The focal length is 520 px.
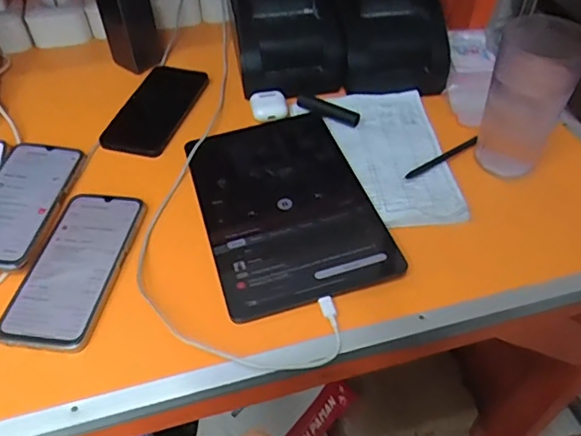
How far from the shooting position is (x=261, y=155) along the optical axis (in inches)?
23.12

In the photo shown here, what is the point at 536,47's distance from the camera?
1.981ft

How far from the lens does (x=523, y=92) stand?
51.2cm

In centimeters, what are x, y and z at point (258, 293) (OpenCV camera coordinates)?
(-2.8, 6.6, 46.0)

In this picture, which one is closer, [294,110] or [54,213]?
[54,213]

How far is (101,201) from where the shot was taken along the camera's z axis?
1.786 feet

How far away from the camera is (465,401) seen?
3.185 feet

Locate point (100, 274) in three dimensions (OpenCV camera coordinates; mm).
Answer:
(-173, 51, 477)

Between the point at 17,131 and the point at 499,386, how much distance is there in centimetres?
85.7

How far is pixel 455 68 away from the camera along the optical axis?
29.29 inches

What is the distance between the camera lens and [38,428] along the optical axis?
0.398m

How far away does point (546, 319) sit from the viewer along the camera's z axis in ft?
1.660

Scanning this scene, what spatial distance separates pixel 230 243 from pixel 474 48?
44.7 cm

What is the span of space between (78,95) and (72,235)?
262mm

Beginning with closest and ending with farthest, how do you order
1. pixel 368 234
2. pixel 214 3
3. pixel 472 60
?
1. pixel 368 234
2. pixel 472 60
3. pixel 214 3

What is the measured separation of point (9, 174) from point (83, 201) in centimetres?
9.2

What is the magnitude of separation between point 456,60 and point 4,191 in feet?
1.961

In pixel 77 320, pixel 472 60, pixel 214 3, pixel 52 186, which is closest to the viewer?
pixel 77 320

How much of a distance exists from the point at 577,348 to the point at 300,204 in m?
0.364

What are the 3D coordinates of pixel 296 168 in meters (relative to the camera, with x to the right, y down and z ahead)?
(0.006, -0.055, 0.576)

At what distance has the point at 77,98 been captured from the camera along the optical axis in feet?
2.237

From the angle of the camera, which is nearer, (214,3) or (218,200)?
(218,200)

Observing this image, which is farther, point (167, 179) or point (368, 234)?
point (167, 179)
